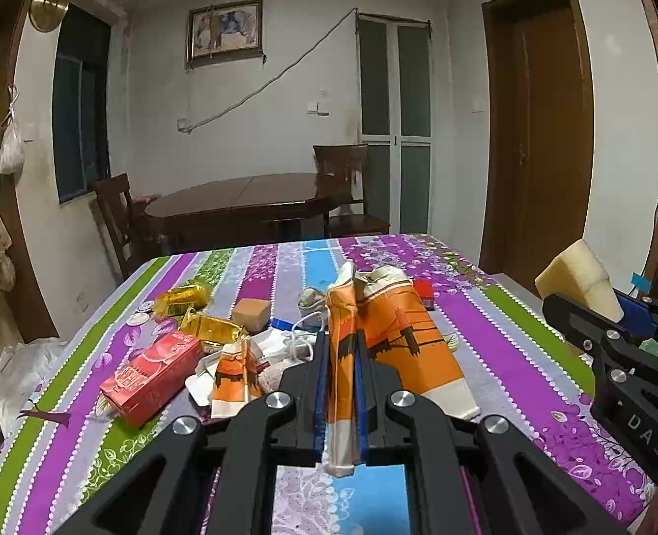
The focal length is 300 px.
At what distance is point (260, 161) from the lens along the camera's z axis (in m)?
2.201

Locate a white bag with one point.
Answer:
(20, 372)

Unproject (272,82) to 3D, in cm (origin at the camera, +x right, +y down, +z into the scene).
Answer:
(-44.3, -141.2, 197.7)

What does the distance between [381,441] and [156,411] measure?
29.8 centimetres

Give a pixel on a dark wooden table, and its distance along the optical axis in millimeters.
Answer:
[241,200], 1266 millimeters

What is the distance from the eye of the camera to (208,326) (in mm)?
367

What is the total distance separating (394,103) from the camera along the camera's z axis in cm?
223.0

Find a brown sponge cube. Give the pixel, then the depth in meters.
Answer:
(252, 313), 0.395 meters

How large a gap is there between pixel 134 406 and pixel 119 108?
8.474 feet

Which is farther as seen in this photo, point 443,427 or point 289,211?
point 289,211

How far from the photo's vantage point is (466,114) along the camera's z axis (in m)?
2.054

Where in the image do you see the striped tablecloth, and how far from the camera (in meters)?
(511, 368), 0.297 meters

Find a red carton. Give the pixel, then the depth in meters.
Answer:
[153, 377], 0.262 meters

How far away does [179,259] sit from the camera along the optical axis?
698mm

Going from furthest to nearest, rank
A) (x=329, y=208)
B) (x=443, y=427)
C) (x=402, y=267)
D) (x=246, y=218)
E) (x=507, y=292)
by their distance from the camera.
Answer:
(x=329, y=208) > (x=246, y=218) > (x=402, y=267) > (x=507, y=292) > (x=443, y=427)

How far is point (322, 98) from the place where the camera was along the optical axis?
2.087 m

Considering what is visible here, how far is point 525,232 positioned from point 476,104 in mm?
1061

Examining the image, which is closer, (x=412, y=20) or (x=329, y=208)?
(x=329, y=208)

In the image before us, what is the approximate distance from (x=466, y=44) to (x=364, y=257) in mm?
2343

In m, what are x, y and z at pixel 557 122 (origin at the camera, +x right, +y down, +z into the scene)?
(1.440, -0.931, 1.336)

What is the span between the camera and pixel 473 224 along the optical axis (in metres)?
2.237

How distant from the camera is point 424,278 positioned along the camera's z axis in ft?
1.783
